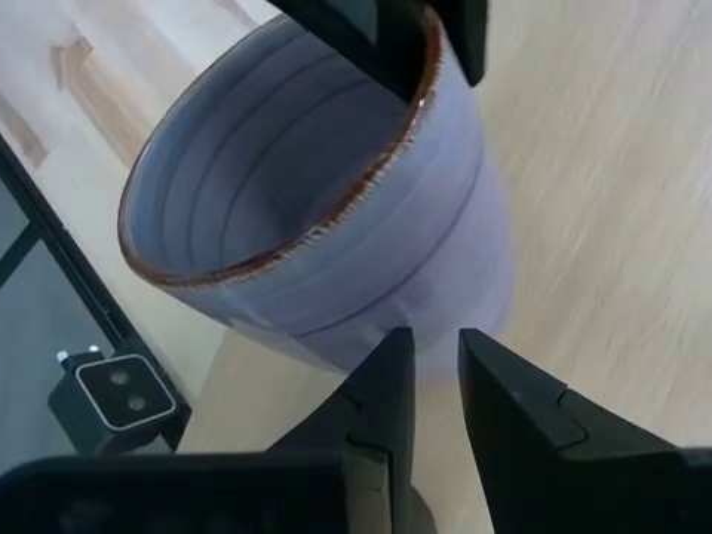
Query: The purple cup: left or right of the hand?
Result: left
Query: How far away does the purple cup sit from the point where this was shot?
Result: 145 millimeters
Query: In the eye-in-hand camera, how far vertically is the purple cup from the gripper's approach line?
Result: 38 millimeters up
